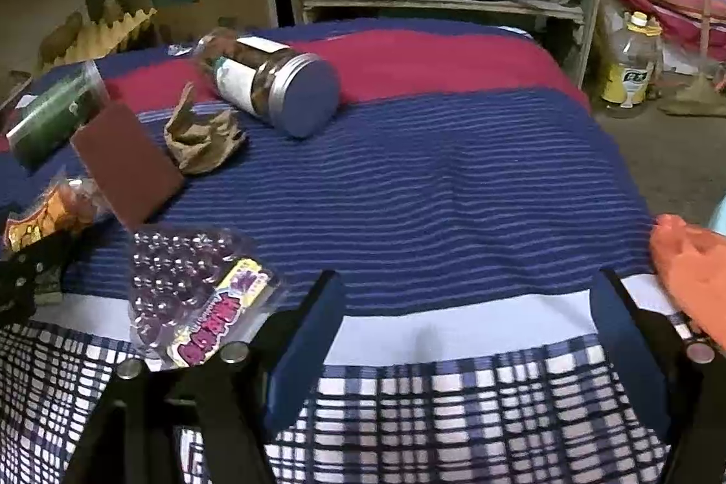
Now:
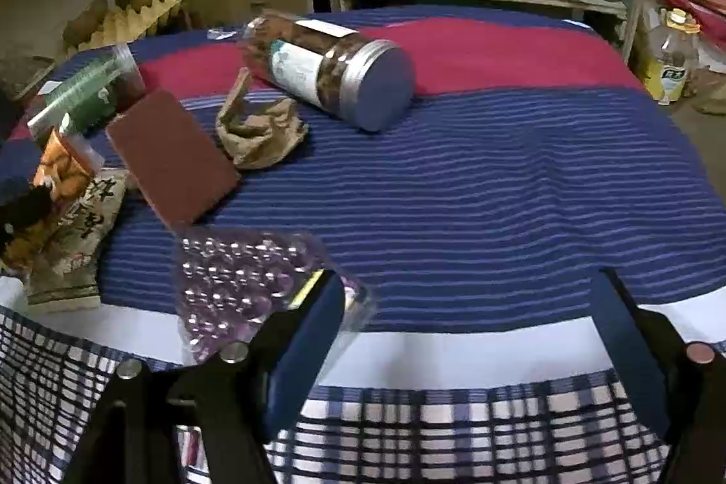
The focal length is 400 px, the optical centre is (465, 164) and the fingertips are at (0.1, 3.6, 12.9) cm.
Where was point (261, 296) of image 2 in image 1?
[194, 281]
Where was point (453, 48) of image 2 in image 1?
[383, 59]
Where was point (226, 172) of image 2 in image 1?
[172, 176]
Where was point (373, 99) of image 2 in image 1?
[298, 108]
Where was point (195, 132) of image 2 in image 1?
[146, 141]
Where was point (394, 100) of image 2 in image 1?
[320, 108]
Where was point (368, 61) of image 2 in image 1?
[291, 74]
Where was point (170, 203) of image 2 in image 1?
[125, 203]
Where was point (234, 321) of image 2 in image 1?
[171, 303]
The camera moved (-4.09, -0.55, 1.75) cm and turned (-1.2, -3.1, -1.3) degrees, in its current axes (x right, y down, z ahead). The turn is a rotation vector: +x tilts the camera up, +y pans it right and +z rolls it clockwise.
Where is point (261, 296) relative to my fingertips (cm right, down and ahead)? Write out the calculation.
In image 1: (194, 281)
Lens distortion: too large to triangulate
Estimated depth ≈ 15.5 cm
Right of the camera ≈ -9.1 cm
Down from the camera ≈ 5.9 cm
Offset = (right, down, depth) - fingertips = (-9.1, 5.9, 15.5) - (0.1, 3.6, 12.9) = (-9.2, 2.3, 2.6) cm
Between the fingers? no
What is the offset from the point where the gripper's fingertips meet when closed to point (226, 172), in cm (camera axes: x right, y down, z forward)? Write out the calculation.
In image 1: (172, 176)
Lens distortion: too large to triangulate
Estimated depth ≈ 20.4 cm
Right of the camera ≈ -14.0 cm
Down from the camera ≈ 0.5 cm
Offset = (right, down, depth) - fingertips = (-14.0, 0.5, 20.4) - (0.1, 3.6, 12.9) = (-14.1, -3.1, 7.5) cm
Between the fingers? no
